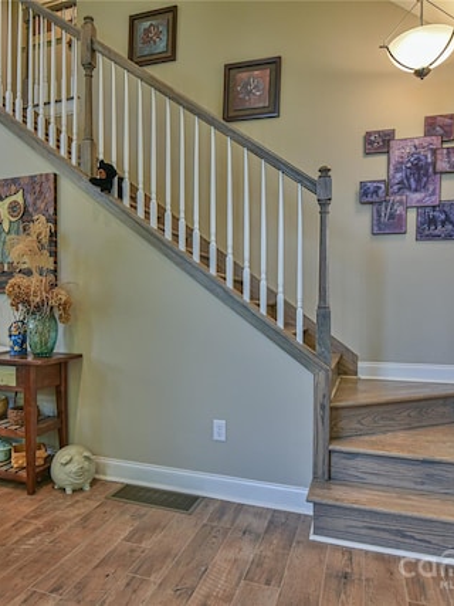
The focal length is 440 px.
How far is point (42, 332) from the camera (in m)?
2.752
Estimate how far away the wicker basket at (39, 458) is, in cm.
276.8
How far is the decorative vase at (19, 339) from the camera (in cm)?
287.5
